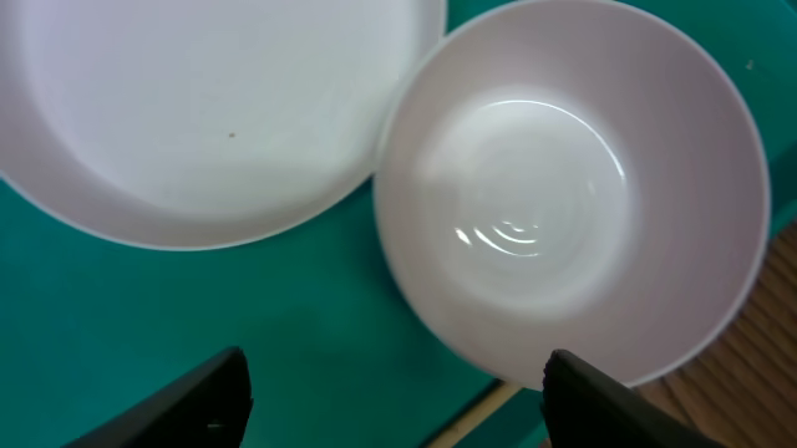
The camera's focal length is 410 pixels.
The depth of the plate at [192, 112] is 0.166 metres.
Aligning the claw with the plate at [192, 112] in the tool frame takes 0.084 metres left and 0.043 metres up.
